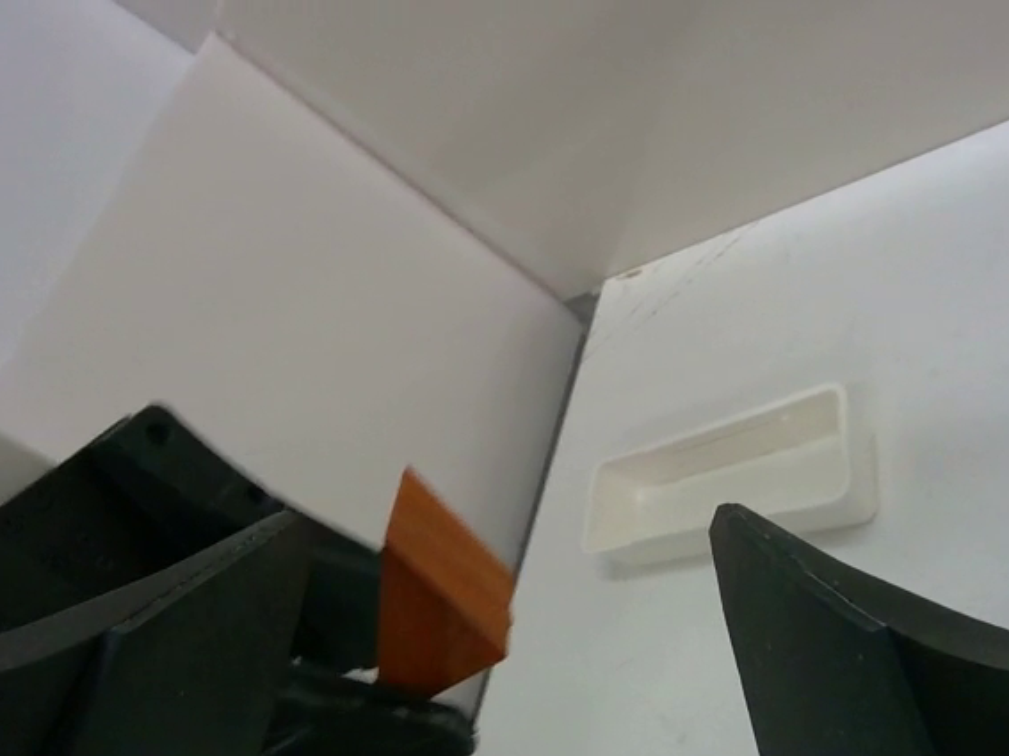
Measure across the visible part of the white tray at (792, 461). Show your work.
Actual size ≈ 26.4 cm
Edges: (588, 504), (873, 448)
Size in pixels = sqrt((873 - 588)^2 + (504 - 448)^2) = 290 px
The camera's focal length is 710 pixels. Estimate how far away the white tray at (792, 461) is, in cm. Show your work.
Distance = focal length * actual size / size in pixels = 710 * 26.4 / 290 = 64.6 cm
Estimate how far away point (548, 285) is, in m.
1.018
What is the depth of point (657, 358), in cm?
79.7
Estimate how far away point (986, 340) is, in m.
0.505
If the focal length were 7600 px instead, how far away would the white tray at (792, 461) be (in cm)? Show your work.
Distance = focal length * actual size / size in pixels = 7600 * 26.4 / 290 = 691.9 cm
